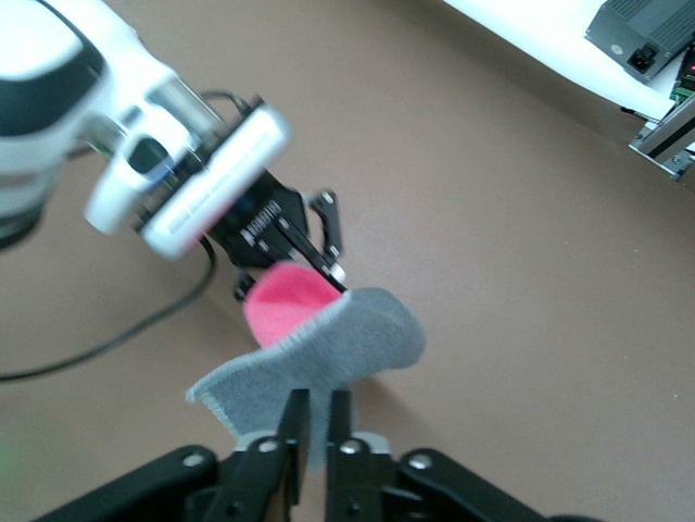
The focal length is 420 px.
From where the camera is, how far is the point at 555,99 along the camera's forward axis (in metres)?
0.61

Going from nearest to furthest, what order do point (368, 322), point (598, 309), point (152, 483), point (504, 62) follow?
point (152, 483), point (368, 322), point (598, 309), point (504, 62)

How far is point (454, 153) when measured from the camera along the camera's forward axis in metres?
0.60

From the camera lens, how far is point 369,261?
57.5 centimetres

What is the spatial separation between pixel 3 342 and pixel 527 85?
0.84 metres

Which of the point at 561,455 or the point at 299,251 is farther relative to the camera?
the point at 561,455

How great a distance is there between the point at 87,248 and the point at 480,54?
0.66 m

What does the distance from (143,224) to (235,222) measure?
6.5 centimetres

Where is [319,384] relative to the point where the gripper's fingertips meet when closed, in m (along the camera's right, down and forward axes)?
(-0.001, -0.011, 0.005)

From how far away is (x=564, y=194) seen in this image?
57.4 cm

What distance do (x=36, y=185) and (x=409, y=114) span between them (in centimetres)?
48.2

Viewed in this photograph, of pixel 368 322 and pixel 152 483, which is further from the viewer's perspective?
pixel 368 322

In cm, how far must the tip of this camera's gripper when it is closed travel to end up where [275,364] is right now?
2.7

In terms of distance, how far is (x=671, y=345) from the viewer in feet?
1.70

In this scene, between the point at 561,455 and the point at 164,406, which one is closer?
the point at 561,455

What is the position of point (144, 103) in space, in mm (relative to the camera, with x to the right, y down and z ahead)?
(-141, -109, 287)

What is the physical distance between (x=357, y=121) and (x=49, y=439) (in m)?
0.61

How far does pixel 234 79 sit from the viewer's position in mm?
664

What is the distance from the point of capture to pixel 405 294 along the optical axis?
56.1 cm

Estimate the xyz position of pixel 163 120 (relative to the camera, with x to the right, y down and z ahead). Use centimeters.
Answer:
(-12.9, -9.8, 28.8)

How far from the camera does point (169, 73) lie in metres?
0.30

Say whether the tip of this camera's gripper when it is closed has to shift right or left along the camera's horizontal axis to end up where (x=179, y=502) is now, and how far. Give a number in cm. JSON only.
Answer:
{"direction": "left", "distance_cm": 3.1}

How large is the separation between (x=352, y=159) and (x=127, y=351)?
1.361 feet

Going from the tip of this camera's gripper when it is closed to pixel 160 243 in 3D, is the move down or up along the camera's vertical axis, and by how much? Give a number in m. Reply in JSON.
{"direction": "up", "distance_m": 0.073}

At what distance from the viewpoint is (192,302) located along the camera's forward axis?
0.58 meters

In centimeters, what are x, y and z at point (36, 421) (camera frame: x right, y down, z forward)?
(-42.5, 21.5, 56.4)

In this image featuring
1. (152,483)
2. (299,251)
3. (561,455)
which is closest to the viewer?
(152,483)
